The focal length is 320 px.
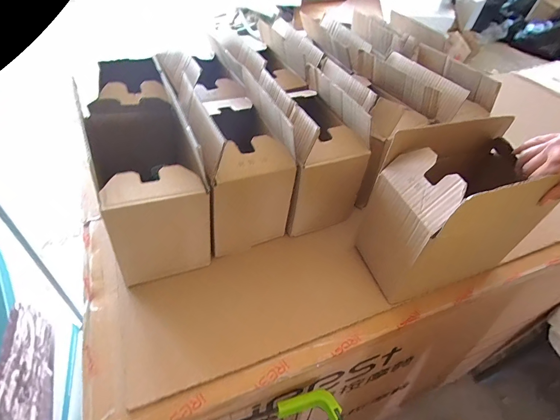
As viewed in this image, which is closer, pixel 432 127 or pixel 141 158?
pixel 432 127

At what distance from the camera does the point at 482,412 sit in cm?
110.9

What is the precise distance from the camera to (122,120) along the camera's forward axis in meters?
0.55

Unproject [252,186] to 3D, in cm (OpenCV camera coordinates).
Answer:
(-4.1, -3.5, 47.5)

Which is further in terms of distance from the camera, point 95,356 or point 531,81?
point 531,81

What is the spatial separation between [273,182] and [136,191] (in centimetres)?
19.2

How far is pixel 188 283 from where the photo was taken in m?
0.52

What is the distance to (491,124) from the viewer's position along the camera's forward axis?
1.620ft

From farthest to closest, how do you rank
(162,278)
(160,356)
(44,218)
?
(44,218)
(162,278)
(160,356)

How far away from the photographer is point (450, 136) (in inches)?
18.29

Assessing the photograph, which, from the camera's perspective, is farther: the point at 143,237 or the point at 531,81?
the point at 531,81

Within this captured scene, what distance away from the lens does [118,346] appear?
42.1 centimetres

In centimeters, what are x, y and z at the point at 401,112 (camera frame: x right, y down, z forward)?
(21.3, -17.1, 56.4)

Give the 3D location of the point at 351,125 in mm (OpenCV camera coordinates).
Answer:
(122, -145, 552)

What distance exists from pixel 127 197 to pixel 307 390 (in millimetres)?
372

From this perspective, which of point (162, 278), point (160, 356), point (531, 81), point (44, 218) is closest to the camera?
point (160, 356)

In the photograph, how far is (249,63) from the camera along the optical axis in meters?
0.64

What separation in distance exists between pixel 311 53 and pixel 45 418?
1084 mm

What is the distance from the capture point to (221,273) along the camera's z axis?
55.6cm

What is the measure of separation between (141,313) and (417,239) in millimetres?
387

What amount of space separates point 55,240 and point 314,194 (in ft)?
4.71

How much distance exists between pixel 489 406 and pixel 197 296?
46.86 inches

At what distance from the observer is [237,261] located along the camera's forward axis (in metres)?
0.56
